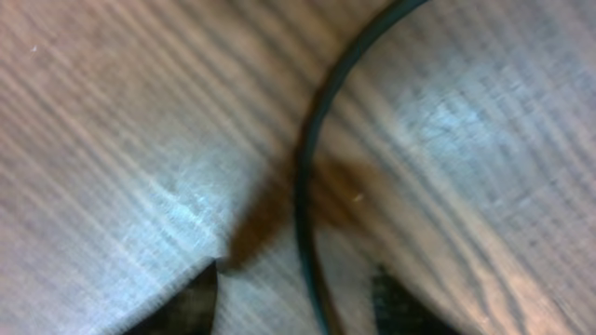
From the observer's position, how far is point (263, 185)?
92 mm

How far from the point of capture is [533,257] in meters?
0.091

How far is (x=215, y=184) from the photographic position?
93 mm

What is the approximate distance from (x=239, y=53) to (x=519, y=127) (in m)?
0.077

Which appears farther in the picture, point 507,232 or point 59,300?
point 59,300

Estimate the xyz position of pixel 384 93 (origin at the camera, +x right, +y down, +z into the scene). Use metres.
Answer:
(0.023, -0.020, 0.080)

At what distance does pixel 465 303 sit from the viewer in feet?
0.320

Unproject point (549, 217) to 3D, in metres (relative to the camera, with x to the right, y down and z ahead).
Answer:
(0.072, 0.014, 0.086)

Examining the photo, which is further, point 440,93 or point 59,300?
point 59,300

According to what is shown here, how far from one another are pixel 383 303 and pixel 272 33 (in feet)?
0.244

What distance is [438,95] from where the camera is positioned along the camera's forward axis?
79mm

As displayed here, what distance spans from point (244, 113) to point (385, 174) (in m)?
0.044

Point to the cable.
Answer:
[304,177]

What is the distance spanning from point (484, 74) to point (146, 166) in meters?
0.099

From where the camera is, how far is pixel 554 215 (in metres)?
0.086

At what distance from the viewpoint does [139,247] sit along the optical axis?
4.03 inches

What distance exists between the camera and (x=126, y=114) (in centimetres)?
8.9
